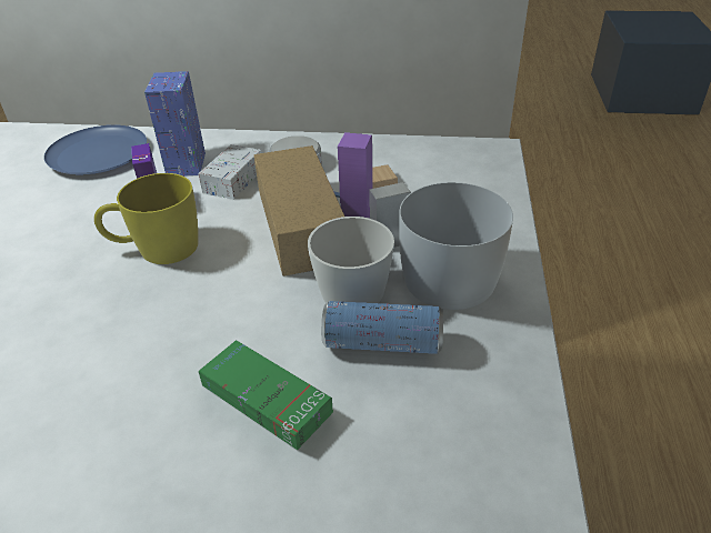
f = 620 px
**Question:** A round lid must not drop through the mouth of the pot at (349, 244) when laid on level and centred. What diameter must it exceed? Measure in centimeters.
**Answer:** 9.7 centimetres

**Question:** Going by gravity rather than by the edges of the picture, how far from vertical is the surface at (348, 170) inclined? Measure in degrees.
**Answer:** 0 degrees

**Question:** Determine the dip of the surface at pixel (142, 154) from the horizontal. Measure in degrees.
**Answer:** 0 degrees

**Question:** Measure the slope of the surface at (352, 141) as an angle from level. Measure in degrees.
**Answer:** 1 degree

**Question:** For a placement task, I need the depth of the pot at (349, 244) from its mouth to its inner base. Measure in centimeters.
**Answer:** 7.3 centimetres

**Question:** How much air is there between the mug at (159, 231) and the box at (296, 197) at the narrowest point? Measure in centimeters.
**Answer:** 9.4 centimetres

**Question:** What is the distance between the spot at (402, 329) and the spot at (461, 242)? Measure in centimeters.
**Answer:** 21.3 centimetres

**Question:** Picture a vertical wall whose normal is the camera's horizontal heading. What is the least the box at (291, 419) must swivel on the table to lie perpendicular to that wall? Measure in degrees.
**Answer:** 52 degrees

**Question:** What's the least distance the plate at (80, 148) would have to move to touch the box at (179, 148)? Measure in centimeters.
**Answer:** 4.8 centimetres

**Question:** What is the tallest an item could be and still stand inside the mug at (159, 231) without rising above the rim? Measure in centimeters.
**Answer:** 8.9 centimetres

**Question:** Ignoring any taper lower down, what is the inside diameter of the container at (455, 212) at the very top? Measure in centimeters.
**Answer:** 13.2 centimetres

